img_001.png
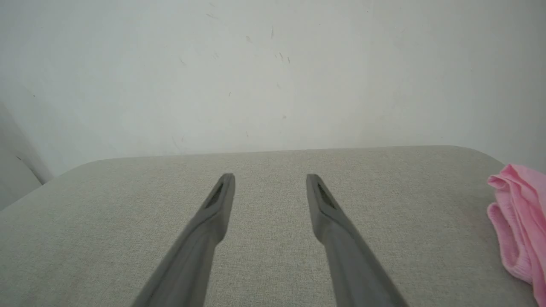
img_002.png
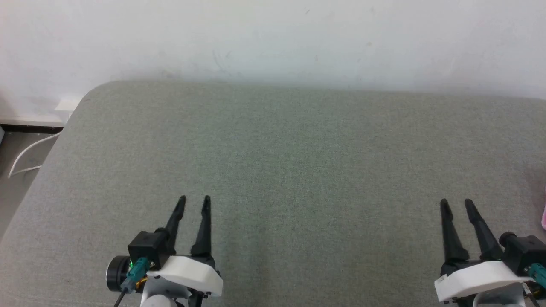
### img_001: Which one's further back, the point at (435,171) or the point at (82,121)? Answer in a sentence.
The point at (82,121) lies farther out.

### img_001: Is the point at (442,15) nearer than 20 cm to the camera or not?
nope

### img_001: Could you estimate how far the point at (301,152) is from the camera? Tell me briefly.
About 46.4 cm from the camera.

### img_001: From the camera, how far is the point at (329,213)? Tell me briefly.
About 8.6 cm from the camera.

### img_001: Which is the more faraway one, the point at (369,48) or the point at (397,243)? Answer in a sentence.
The point at (369,48), it's more distant.

